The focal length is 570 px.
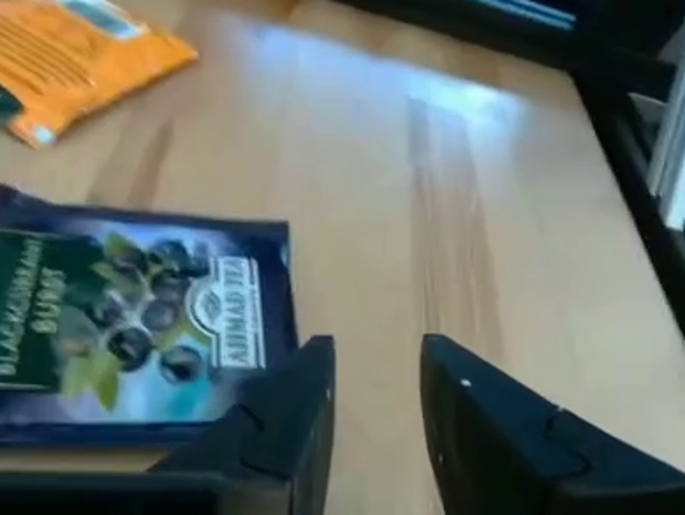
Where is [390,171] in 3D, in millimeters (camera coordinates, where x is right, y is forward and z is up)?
(17, 207, 31)

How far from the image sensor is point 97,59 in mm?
190

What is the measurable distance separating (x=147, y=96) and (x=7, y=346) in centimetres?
10.6

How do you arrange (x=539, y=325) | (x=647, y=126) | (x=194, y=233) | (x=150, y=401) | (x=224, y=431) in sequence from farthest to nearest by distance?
(x=647, y=126) → (x=539, y=325) → (x=194, y=233) → (x=150, y=401) → (x=224, y=431)

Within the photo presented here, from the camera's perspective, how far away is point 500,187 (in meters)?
0.224

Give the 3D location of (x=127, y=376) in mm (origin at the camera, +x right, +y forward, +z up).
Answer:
(-47, 121, -26)

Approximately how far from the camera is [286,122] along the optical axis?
20.8 cm

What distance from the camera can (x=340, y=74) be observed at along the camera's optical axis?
9.58 inches

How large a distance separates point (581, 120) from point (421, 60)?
8.5 cm

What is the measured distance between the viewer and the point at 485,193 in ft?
0.714

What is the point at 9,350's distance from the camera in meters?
0.116

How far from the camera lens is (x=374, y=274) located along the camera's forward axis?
17.1cm

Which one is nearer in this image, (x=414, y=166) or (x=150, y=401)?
(x=150, y=401)

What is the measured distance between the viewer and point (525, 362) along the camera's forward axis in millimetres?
167

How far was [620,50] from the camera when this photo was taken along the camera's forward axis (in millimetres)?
283

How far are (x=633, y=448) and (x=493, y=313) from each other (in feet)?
0.365

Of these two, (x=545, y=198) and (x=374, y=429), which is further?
(x=545, y=198)

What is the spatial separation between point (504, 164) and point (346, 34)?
0.099 m

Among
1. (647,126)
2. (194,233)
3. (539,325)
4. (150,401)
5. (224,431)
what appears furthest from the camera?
(647,126)

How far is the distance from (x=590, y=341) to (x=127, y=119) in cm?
16.4

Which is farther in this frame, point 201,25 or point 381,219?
point 201,25

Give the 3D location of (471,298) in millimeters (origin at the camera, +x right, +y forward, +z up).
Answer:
(39, 177, -13)

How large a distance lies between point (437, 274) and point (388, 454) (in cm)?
6.4
